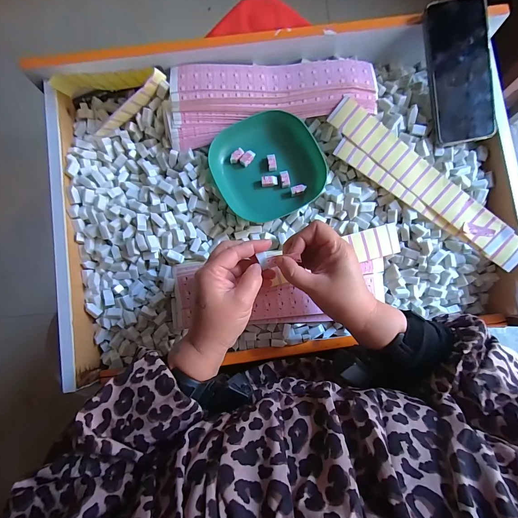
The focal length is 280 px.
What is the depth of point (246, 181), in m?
0.356
